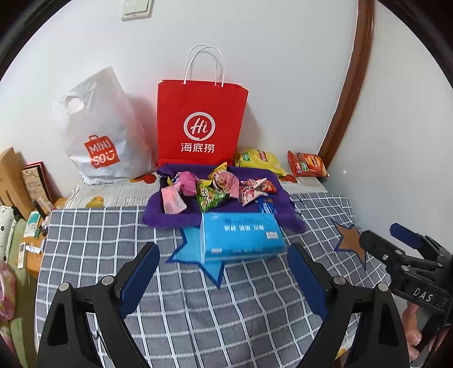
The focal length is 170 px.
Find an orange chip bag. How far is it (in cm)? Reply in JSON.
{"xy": [307, 164], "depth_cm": 63.1}
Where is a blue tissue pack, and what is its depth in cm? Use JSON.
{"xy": [241, 238], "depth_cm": 30.2}
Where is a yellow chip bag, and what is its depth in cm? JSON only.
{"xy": [259, 161], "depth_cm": 56.6}
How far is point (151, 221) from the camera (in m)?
0.341
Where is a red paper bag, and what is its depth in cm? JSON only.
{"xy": [198, 122], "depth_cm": 42.2}
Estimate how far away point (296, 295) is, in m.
0.274
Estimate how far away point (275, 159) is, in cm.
60.6
